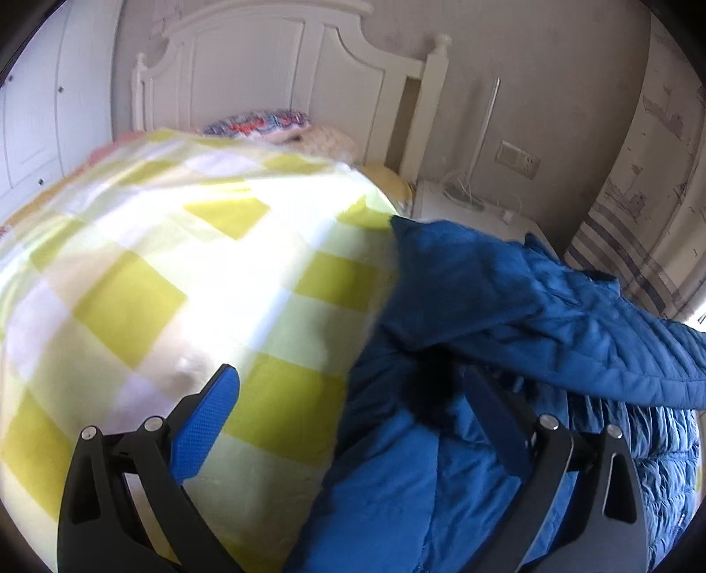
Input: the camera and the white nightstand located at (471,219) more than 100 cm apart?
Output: no
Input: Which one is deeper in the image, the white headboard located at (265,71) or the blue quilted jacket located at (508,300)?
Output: the white headboard
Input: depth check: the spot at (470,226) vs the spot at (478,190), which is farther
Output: the spot at (478,190)
